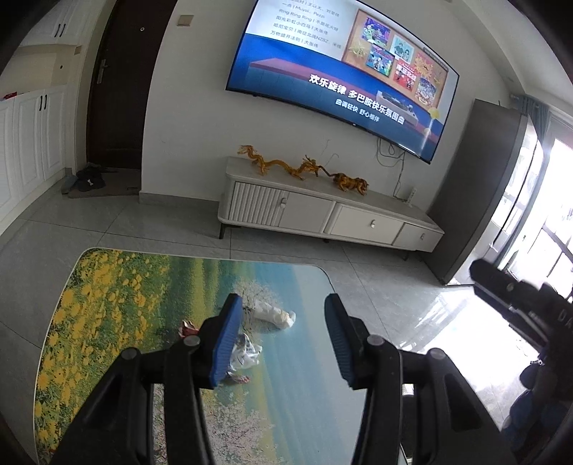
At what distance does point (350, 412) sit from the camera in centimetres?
25.8

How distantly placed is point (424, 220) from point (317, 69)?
1.364 m

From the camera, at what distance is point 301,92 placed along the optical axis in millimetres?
1009

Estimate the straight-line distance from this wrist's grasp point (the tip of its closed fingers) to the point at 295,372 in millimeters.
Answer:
247

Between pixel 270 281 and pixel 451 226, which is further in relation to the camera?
pixel 451 226

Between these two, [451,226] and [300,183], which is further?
[451,226]

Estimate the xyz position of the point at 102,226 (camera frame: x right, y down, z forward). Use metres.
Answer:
(-1.110, -0.089, 1.013)

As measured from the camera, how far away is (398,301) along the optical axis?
49.33 inches

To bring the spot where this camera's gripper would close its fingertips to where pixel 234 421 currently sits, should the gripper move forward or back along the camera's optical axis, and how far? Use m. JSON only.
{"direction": "forward", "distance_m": 0.086}

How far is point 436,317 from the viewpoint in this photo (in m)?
1.212

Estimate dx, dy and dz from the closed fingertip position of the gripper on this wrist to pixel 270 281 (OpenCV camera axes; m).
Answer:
(-0.026, 0.051, 0.324)

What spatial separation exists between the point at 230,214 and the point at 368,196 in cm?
92.7

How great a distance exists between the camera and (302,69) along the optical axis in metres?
0.922

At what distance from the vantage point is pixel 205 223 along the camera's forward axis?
1341mm

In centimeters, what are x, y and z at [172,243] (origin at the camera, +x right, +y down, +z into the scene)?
(-61.3, 1.7, 110.6)

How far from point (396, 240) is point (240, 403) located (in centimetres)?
160.2

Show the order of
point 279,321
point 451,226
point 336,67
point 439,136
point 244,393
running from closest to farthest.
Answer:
1. point 244,393
2. point 279,321
3. point 336,67
4. point 439,136
5. point 451,226

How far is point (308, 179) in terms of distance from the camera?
1288 mm

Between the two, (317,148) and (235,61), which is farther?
(317,148)

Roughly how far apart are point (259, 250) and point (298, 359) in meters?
0.981

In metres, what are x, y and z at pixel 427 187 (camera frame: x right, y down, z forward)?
(1.304, -0.485, 1.642)

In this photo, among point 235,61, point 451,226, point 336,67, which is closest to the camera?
point 235,61

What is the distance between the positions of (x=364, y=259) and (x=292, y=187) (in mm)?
794

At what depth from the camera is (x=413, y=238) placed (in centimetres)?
154.1

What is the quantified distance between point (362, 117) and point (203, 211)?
3.976ft

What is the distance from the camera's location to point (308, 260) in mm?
1339

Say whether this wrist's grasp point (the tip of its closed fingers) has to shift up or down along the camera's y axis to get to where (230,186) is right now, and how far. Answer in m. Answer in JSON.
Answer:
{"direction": "up", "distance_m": 0.309}
